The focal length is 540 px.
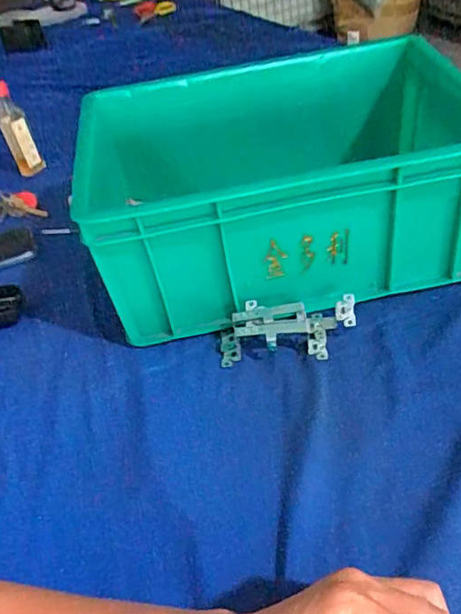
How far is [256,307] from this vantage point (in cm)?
53.8

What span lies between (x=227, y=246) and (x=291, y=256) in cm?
6.4

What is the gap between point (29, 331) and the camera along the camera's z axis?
611 millimetres

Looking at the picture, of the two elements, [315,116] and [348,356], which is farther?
[315,116]

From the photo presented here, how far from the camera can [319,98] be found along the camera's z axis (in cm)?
73.3

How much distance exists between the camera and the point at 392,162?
48.2 cm

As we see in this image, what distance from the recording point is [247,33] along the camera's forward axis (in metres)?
1.47

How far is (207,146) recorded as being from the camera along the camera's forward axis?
0.75m

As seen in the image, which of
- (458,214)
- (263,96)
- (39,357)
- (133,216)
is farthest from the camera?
(263,96)

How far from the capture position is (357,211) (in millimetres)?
507

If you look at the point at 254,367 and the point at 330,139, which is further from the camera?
the point at 330,139

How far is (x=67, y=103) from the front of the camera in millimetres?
1198

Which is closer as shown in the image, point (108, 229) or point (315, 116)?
point (108, 229)

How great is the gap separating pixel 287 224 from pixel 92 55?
3.547 ft

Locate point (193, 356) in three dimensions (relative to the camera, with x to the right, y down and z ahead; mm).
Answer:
(-35, 52, 542)

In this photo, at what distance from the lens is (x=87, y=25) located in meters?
1.50

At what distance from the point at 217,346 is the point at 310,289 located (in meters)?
0.11

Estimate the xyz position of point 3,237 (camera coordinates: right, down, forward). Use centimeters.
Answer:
(-29.7, -8.0, 78.5)

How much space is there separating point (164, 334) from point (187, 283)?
0.201ft

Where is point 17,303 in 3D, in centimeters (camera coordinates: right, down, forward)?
(-23.3, 0.4, 63.9)

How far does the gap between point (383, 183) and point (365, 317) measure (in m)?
0.13

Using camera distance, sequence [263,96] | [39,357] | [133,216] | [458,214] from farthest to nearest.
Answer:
1. [263,96]
2. [39,357]
3. [458,214]
4. [133,216]

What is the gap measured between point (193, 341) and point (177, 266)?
80 millimetres
